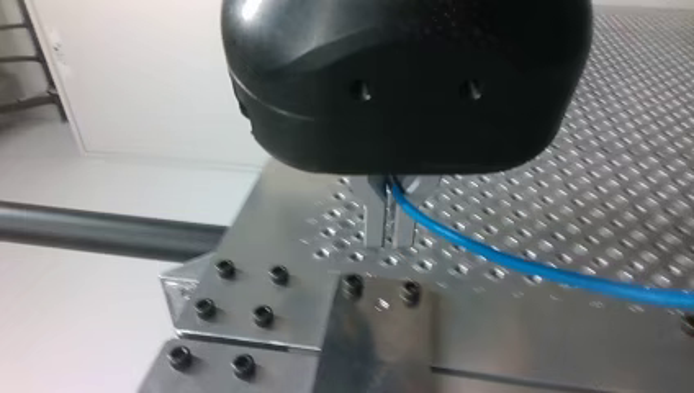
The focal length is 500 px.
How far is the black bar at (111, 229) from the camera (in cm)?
36.5
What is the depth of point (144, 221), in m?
0.358
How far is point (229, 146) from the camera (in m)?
1.584
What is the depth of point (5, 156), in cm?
169.7
